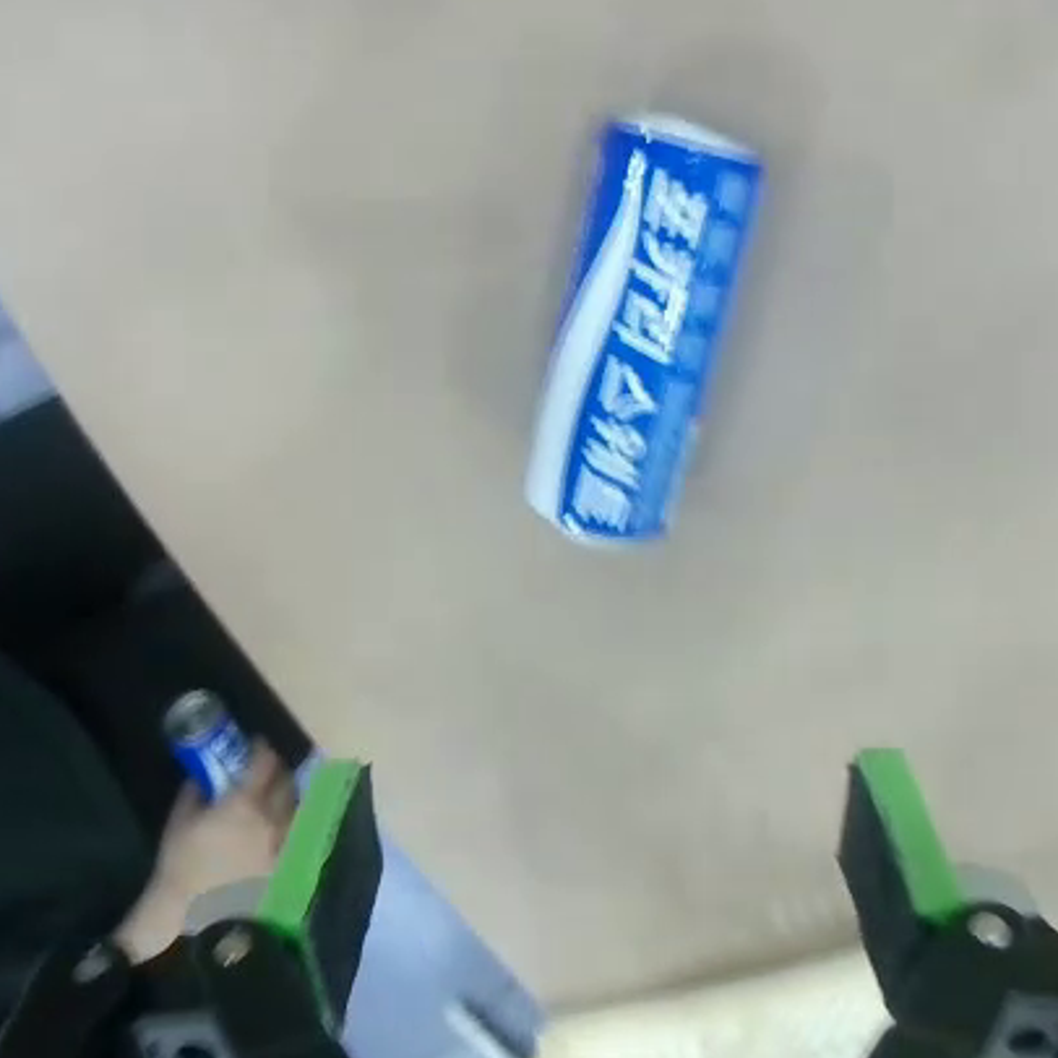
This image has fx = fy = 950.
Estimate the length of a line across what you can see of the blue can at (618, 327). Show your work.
Physical size ≈ 4.6 cm
Endpoints: (567, 315), (714, 350)
Size in pixels = √((714 − 567)² + (350 − 315)²) = 151 px
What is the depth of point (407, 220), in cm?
33.5
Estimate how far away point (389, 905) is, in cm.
183.7
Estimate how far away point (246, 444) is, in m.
0.397
